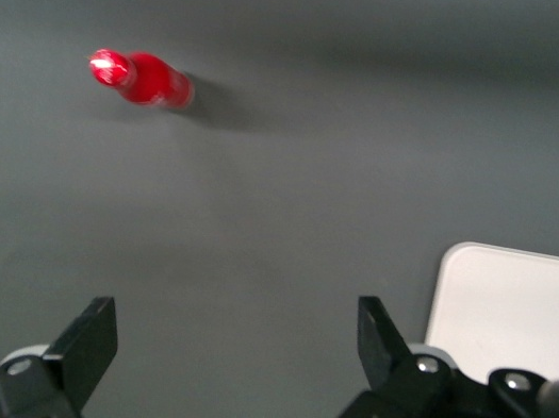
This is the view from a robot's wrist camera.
the red cap at <110, 67> span across - 3.3 centimetres
